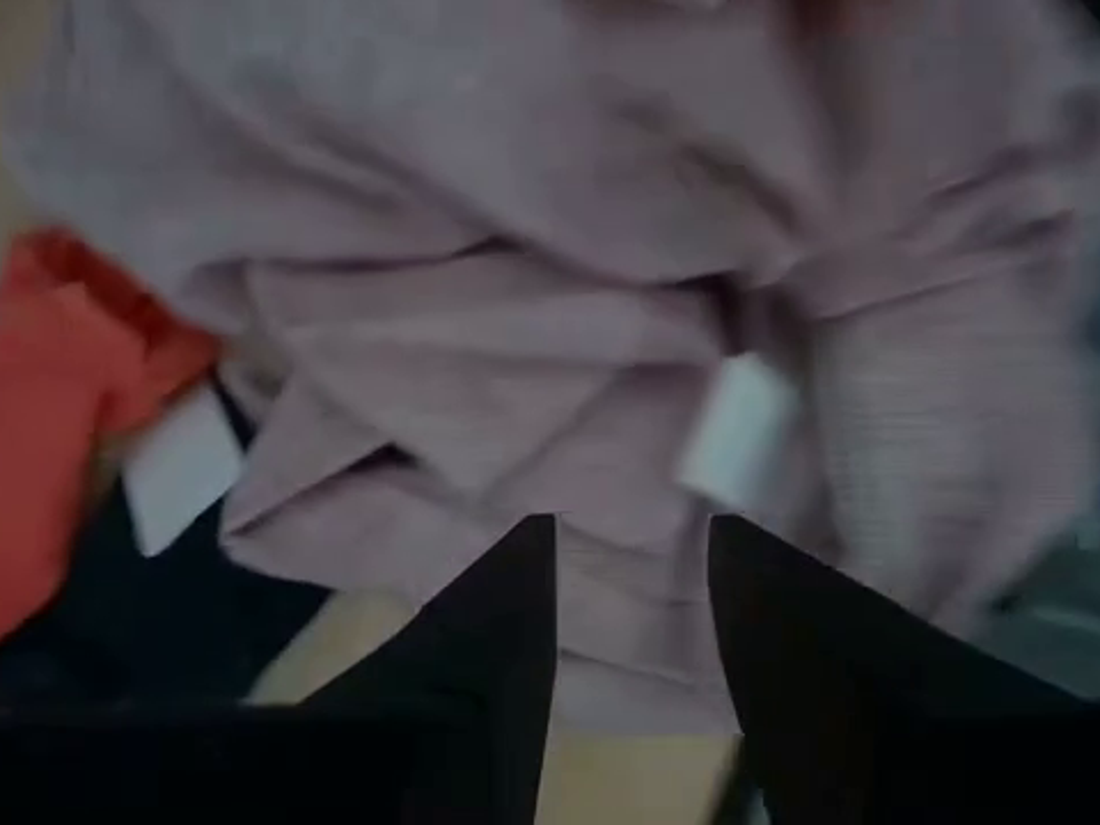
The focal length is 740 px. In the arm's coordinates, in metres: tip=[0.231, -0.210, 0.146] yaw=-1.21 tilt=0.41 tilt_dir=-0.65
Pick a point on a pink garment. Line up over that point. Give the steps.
Pink garment: pixel (420, 191)
Where the gripper would land: (508, 462)
Error right in the picture ~ -0.017 m
Error up in the picture ~ 0.063 m
Picture right, in the arm's axes = (cos(yaw), sin(yaw)) = (cos(-1.21), sin(-1.21)) = (0.353, -0.936)
Picture up, in the arm's axes = (-sin(yaw), cos(yaw)) = (0.936, 0.353)
Move = error right * picture right + error up * picture up = -0.017 * (0.353, -0.936) + 0.063 * (0.936, 0.353) = (0.053, 0.038) m
Goal = tip + move = (0.231, -0.210) + (0.053, 0.038) = (0.284, -0.172) m
Distance to move = sqrt(0.053**2 + 0.038**2) = 0.065 m
Lined up already (within 0.02 m)? 0.065 >= 0.02, so no
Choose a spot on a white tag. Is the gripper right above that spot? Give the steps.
White tag: pixel (182, 466)
Where the gripper would land: (508, 462)
Error right in the picture ~ -0.076 m
Error up in the picture ~ -0.004 m
Picture right, in the arm's axes = (cos(yaw), sin(yaw)) = (cos(-1.21), sin(-1.21)) = (0.353, -0.936)
Picture up, in the arm's axes = (-sin(yaw), cos(yaw)) = (0.936, 0.353)
Move = error right * picture right + error up * picture up = -0.076 * (0.353, -0.936) + (-0.004) * (0.936, 0.353) = (-0.031, 0.070) m
Goal = tip + move = (0.231, -0.210) + (-0.031, 0.070) = (0.200, -0.140) m
Distance to move = sqrt((-0.031)**2 + 0.070**2) = 0.077 m
Lined up (within 0.02 m)? 0.077 >= 0.02, so no
